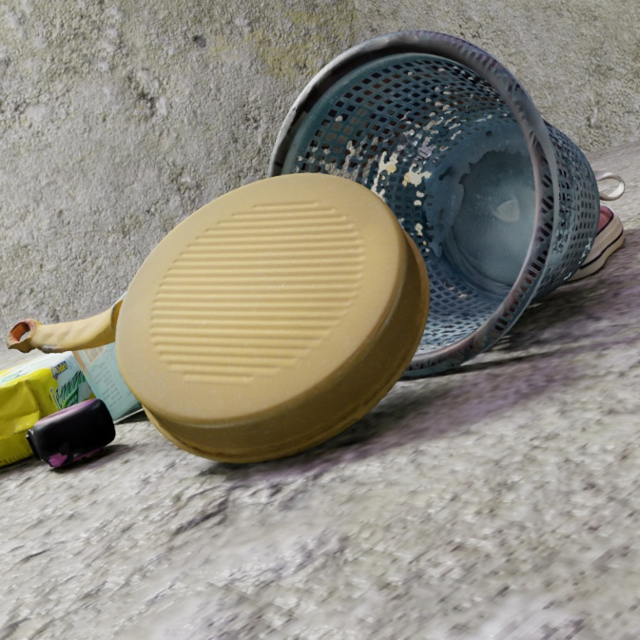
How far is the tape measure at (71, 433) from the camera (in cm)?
64.9
